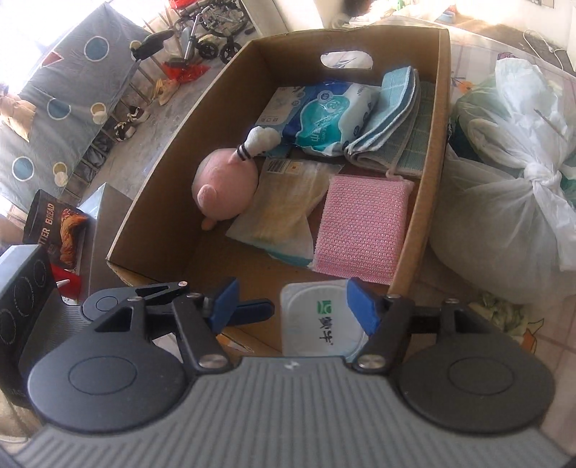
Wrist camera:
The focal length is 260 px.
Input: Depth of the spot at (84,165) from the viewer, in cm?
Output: 178.1 cm
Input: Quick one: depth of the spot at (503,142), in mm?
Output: 174 mm
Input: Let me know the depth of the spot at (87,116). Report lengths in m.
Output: 1.614 m
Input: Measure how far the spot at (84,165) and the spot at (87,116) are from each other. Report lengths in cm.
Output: 42.5 cm
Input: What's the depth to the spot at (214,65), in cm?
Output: 178.1 cm
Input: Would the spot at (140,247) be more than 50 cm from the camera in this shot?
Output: Nope
